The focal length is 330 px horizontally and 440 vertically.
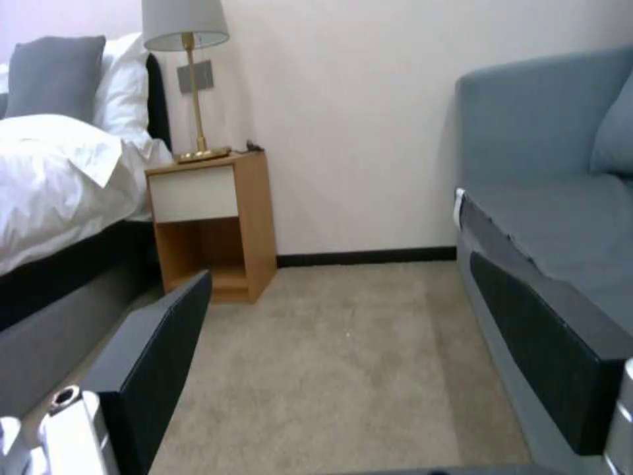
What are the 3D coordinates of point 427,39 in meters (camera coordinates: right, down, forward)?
(0.436, -0.572, 1.266)

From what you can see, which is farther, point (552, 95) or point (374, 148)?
point (374, 148)

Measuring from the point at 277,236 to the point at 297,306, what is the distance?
0.398 m

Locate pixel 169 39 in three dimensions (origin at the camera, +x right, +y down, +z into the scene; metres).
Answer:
(-0.569, -0.565, 1.255)

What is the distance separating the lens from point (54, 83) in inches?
47.86

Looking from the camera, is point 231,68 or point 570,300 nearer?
point 570,300

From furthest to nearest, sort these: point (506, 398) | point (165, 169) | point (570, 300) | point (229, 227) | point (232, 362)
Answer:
1. point (229, 227)
2. point (165, 169)
3. point (232, 362)
4. point (506, 398)
5. point (570, 300)

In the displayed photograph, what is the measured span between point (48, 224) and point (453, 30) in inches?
56.94

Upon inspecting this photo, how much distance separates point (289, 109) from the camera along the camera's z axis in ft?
4.726

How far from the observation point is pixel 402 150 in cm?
136.9

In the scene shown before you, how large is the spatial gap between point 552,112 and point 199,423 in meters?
1.281

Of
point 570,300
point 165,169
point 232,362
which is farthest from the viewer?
point 165,169

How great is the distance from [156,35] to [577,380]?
1356 mm

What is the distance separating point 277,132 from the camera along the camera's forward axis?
147.2cm

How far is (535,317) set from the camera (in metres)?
0.094

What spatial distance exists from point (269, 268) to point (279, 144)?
16.73 inches

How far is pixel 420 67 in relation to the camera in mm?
1292

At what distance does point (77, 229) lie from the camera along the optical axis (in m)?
1.011

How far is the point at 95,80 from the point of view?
1.315 m

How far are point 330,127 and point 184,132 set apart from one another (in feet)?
2.329

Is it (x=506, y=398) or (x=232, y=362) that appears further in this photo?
(x=232, y=362)

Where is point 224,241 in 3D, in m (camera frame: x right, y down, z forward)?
(-0.442, 0.029, 1.567)

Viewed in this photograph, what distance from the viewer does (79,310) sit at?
1078mm
